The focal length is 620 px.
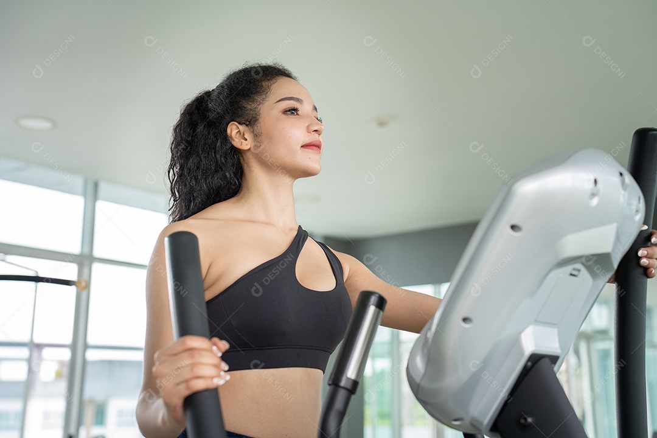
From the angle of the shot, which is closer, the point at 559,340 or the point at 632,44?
the point at 559,340

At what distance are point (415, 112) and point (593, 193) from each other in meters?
3.82

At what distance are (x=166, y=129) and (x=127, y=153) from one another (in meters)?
0.68

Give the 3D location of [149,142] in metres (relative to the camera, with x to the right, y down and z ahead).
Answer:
(-1.37, -0.59, 4.76)

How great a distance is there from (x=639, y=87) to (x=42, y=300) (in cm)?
487

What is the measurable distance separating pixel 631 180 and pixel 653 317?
7.06 metres

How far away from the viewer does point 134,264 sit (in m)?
5.98

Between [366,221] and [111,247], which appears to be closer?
[111,247]

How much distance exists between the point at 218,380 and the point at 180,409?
0.06 metres

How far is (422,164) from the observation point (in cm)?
525

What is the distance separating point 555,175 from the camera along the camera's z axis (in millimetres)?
503

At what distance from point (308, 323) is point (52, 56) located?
120 inches

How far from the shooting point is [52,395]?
535 centimetres

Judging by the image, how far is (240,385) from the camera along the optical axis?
1029mm

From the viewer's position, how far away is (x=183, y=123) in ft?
5.18

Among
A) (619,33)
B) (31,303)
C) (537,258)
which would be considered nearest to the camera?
(537,258)

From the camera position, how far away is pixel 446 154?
16.4 feet

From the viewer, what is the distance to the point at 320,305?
3.72ft

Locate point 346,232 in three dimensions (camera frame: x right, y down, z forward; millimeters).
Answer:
(229, 167, 7891)

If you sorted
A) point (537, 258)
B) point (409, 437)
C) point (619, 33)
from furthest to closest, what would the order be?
point (409, 437), point (619, 33), point (537, 258)

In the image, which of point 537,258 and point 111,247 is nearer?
point 537,258

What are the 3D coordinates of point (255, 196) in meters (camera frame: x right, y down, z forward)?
(-0.16, -0.05, 1.32)

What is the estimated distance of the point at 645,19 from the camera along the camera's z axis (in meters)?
3.13
